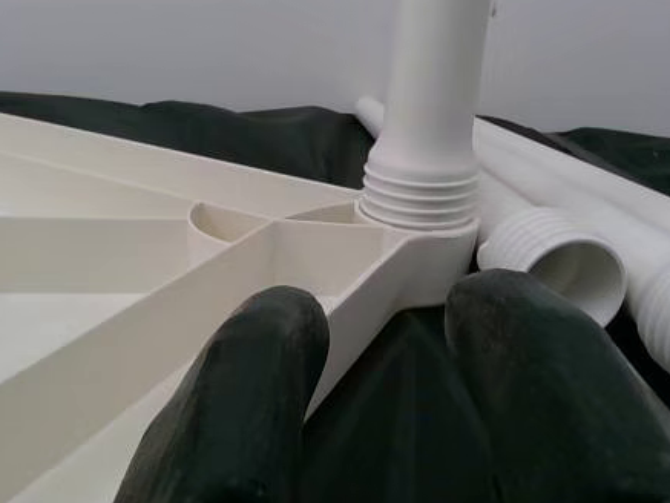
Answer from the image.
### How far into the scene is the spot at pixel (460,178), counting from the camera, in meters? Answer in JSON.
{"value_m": 0.256}

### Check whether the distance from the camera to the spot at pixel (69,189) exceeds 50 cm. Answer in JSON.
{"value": false}

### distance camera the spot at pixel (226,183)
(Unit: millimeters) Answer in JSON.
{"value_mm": 302}

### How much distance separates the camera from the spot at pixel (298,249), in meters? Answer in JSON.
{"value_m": 0.255}

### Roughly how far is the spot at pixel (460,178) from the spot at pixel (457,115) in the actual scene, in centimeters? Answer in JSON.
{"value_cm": 2.6}

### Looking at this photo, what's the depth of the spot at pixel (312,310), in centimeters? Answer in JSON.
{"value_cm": 8.8}

